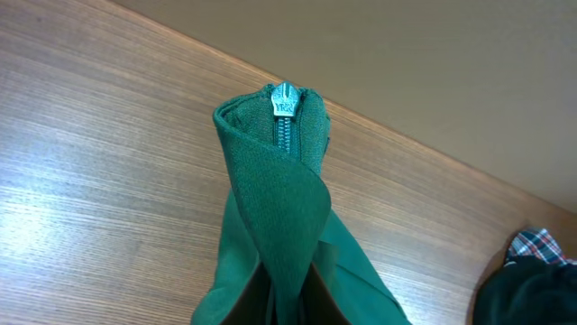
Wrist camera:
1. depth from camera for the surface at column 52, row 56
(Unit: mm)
approximately 339 millimetres
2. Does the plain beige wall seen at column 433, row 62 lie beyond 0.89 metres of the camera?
no
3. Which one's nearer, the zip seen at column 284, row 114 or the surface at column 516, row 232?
the zip seen at column 284, row 114
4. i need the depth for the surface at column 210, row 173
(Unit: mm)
approximately 373 millimetres
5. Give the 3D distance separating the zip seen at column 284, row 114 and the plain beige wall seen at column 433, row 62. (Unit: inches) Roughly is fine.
approximately 13 inches
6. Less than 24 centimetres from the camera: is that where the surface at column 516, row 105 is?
no
